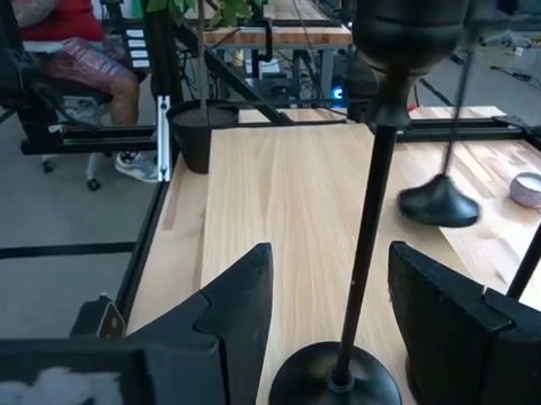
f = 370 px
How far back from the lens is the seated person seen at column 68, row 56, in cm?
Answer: That's 174.8 centimeters.
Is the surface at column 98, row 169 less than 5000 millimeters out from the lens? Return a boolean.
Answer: True
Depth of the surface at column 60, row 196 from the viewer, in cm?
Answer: About 204.9 centimeters from the camera.
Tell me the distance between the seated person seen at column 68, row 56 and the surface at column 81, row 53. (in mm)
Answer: I get 59 millimeters.
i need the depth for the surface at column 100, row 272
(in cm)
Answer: About 159.5 centimeters.
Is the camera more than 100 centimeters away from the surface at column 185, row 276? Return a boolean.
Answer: False
